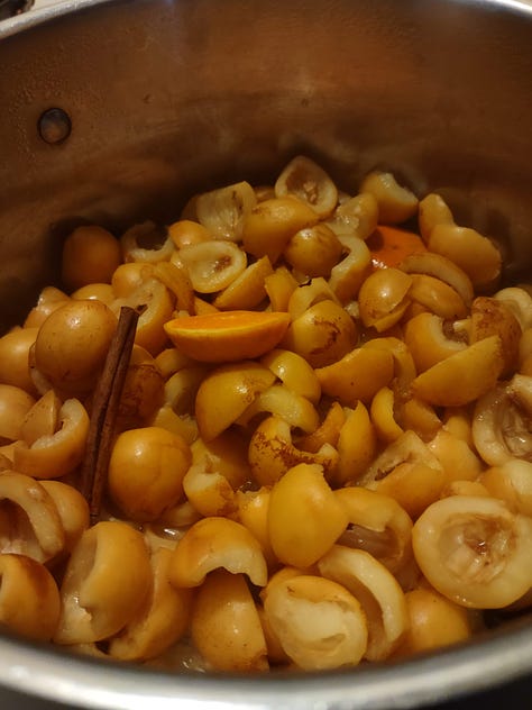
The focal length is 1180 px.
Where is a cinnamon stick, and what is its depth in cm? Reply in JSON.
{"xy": [106, 410], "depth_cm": 44.2}
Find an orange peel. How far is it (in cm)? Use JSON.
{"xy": [227, 335], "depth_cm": 44.3}
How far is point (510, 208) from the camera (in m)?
0.514
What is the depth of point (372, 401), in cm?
45.7
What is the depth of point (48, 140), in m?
0.501
